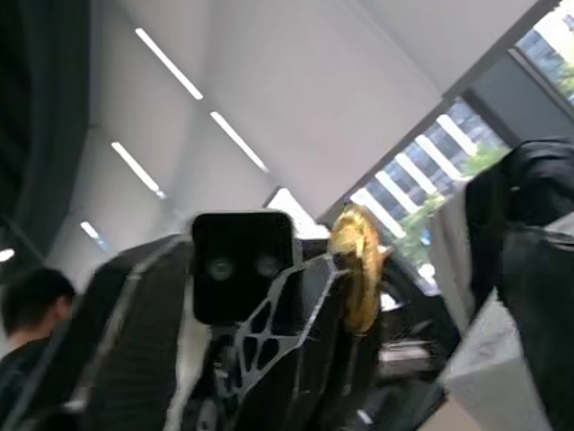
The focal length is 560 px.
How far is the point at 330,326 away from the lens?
11.5cm

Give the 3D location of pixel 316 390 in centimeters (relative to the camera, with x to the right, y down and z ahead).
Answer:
(0.7, 3.9, 12.6)

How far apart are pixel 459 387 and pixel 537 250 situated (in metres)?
0.190

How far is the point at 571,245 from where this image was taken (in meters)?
0.082

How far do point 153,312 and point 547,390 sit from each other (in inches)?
2.38

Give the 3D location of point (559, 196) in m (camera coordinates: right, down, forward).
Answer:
(0.379, -0.027, 0.773)

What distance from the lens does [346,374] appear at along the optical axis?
126mm

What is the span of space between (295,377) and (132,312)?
5.9 centimetres

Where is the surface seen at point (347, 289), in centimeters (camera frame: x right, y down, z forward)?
(1.2, 1.5, 11.1)

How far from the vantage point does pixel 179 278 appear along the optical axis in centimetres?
9.3

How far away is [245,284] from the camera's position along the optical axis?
0.204 meters

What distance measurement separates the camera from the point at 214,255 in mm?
203

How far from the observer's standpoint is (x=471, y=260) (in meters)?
0.948

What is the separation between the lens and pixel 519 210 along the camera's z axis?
2.691 feet

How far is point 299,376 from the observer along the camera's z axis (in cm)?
12.1

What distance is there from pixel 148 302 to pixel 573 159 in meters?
0.839
